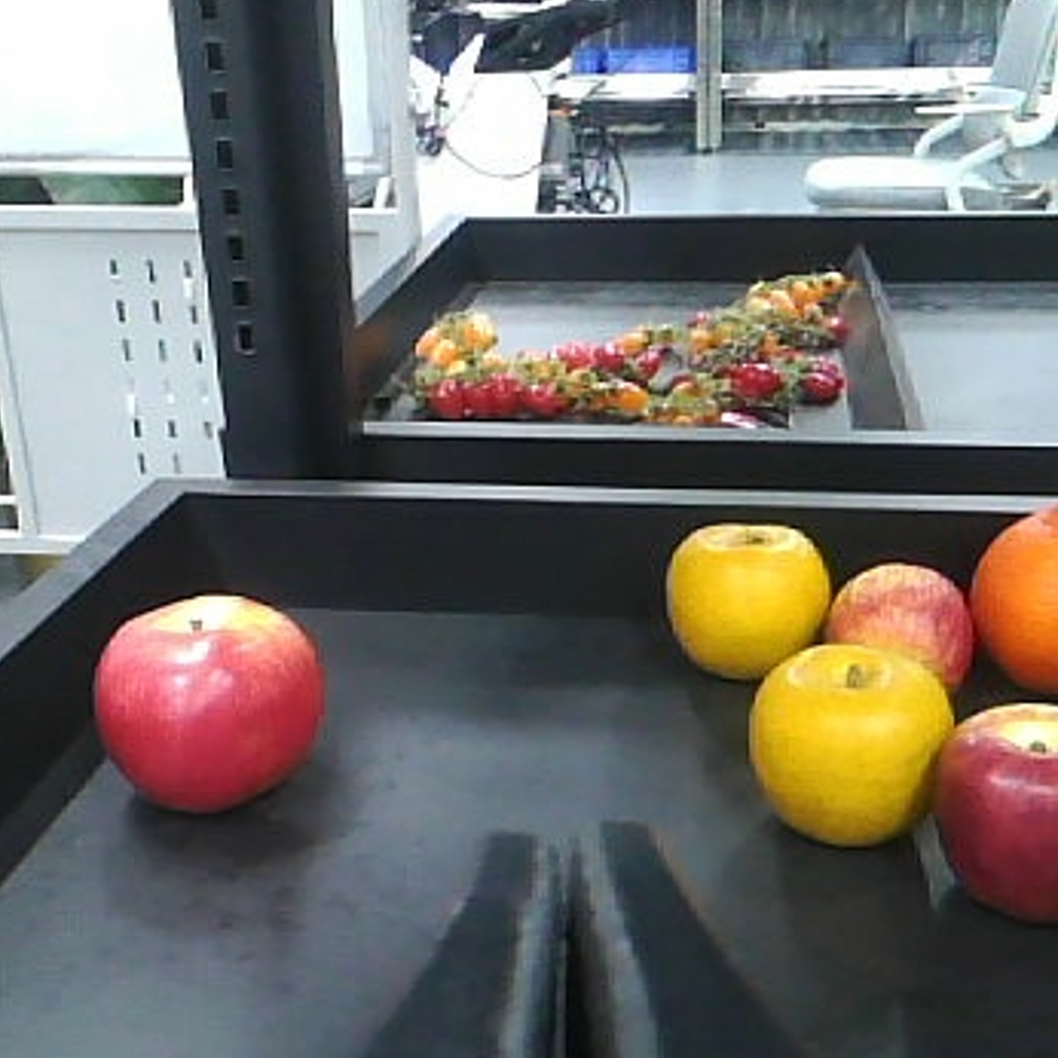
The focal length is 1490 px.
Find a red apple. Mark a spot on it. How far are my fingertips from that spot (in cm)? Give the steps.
Where the fingertips would meet: pixel (560, 946), depth ≈ 12.0 cm
Red apple: pixel (909, 610), depth ≈ 70.8 cm
Forward = object depth − fingertip depth = 70.8 − 12.0 = 58.8 cm
Right of the fingertips ≈ 16.7 cm
Down from the fingertips ≈ -1.3 cm
Straight-line distance = √(forward² + right² + down²) = √(58.8² + 16.7² + (-1.3)²) = 61.1 cm
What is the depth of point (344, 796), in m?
0.68
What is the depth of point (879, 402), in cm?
110.2
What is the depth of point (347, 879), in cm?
61.6
